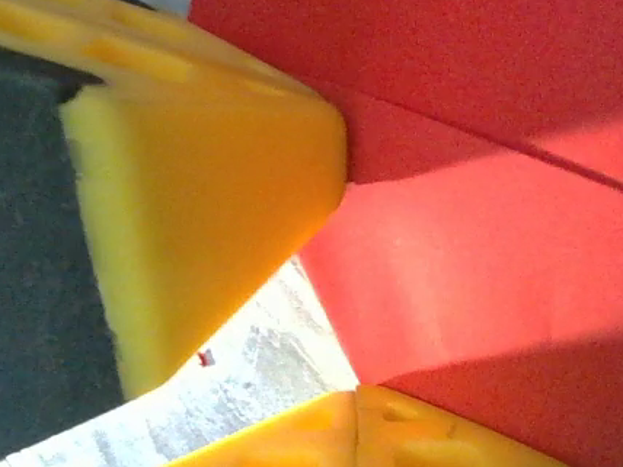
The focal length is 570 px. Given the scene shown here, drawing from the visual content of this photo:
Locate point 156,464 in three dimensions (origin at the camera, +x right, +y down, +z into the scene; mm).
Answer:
(-44, 66, 169)

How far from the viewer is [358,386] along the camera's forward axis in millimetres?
92

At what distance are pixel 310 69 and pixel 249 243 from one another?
0.096 ft

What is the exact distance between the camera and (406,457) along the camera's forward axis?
2.82 inches

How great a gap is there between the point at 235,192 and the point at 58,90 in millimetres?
21

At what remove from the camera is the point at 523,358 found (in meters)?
0.070

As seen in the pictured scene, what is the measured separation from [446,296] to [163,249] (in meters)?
0.038

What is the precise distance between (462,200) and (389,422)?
33 mm

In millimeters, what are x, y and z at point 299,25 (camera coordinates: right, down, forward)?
(-2, -30, 81)

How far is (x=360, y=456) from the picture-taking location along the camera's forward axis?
70 millimetres

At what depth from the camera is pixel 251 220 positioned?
6.7 centimetres

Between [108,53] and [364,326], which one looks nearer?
[108,53]

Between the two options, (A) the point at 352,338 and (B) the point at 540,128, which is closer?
(B) the point at 540,128

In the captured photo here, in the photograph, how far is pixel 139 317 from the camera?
0.060 meters

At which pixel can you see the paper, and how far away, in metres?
(568,274), 0.063 metres

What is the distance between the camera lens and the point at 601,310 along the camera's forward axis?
6.1cm

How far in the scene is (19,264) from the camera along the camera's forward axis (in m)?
0.055
